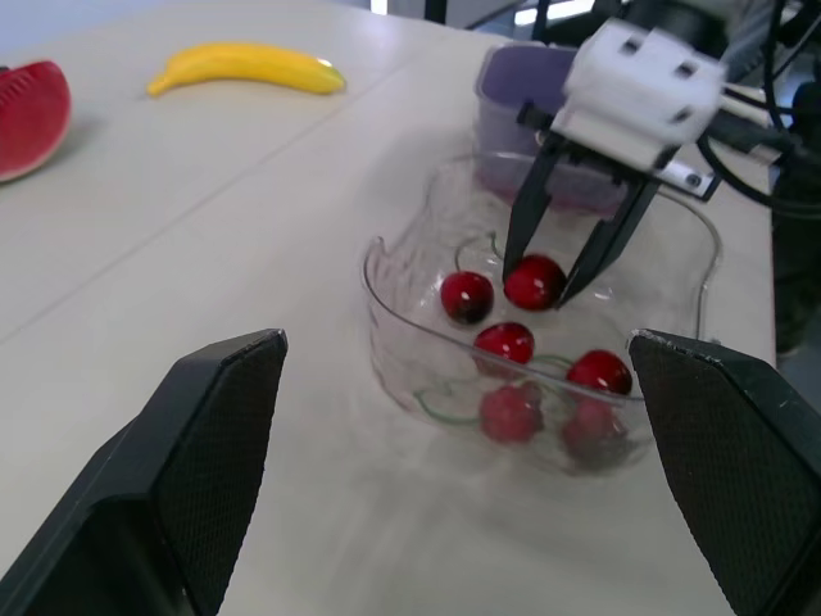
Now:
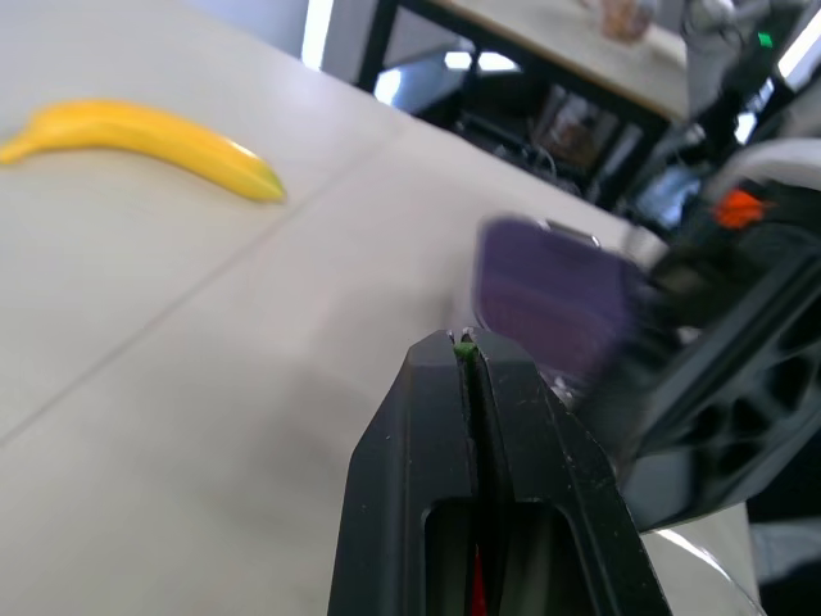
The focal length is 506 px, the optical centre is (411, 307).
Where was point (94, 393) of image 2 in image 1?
[223, 196]
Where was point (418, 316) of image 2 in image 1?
[457, 144]
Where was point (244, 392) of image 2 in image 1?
[322, 190]
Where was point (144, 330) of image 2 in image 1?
[252, 166]
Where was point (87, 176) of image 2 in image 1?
[206, 95]
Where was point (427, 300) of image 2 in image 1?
[466, 135]
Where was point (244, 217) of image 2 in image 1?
[317, 104]
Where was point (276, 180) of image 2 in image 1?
[337, 74]
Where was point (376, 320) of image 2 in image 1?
[422, 149]
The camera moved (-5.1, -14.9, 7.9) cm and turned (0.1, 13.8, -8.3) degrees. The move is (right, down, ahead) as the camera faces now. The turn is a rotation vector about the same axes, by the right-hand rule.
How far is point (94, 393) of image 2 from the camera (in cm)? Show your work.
Same point in image 1: (223, 196)
Lens distortion: small
With the camera's turn undone = (223, 196) rotated by (-0.1, -13.8, 8.3) degrees = (90, 144)
Shift in y = 144 - 393 = -249 px
Pixels from centre = 144 - 307 = -163 px
Depth = (focal length · move down - pixels from centre · move ahead) / shift = (506 · (-14.9) - (-163) · 7.9) / (-249) = (-7539.4 - (-1287.7)) / (-249) = -6251.7 / (-249) = 25.1 cm
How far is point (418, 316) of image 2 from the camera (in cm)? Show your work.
Same point in image 1: (457, 144)
Lens distortion: small
With the camera's turn undone = (457, 144) rotated by (-0.1, -13.8, 8.3) degrees = (358, 144)
Shift in y = 144 - 316 = -172 px
Pixels from centre = 144 - 307 = -163 px
Depth = (focal length · move down - pixels from centre · move ahead) / shift = (506 · (-14.9) - (-163) · 7.9) / (-172) = (-7539.4 - (-1287.7)) / (-172) = -6251.7 / (-172) = 36.3 cm
